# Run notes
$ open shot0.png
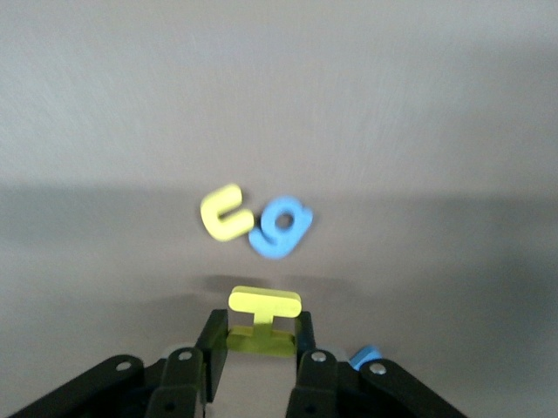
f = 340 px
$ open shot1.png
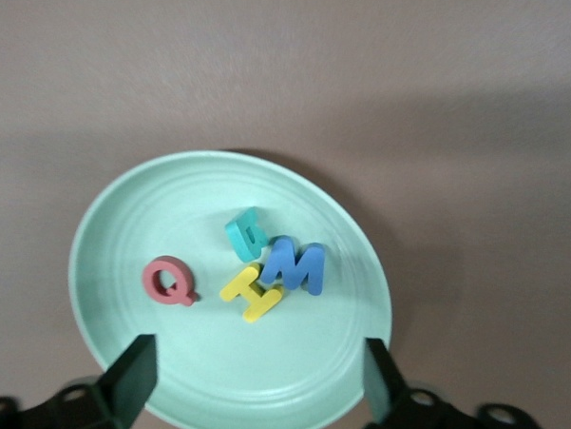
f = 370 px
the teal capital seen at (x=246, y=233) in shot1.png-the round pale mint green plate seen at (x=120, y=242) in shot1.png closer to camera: the teal capital
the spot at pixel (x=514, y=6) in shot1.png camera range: 176mm
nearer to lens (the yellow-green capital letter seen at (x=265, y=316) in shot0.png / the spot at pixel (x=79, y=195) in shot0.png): the yellow-green capital letter seen at (x=265, y=316) in shot0.png
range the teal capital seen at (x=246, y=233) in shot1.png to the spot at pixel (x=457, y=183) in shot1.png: 120mm
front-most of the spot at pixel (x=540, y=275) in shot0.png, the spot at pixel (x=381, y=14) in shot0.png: the spot at pixel (x=381, y=14) in shot0.png
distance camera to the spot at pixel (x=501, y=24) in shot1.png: 179mm
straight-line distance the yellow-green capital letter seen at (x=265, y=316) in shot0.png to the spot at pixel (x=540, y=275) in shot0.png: 170mm
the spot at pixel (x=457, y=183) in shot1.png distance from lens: 204mm
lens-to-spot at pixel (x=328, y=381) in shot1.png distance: 243mm
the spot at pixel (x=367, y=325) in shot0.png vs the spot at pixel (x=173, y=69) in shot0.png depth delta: 27mm
